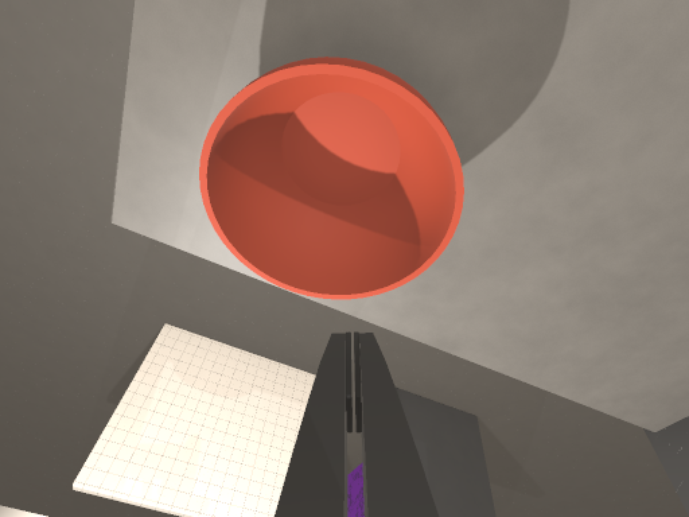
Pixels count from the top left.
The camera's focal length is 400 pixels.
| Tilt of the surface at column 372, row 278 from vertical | 5 deg |
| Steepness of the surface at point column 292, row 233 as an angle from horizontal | 64 deg |
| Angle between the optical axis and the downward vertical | 39 deg |
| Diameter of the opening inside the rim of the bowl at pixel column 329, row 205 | 15.6cm |
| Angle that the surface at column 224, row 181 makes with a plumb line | 10 deg |
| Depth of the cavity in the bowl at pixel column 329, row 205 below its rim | 7.8cm |
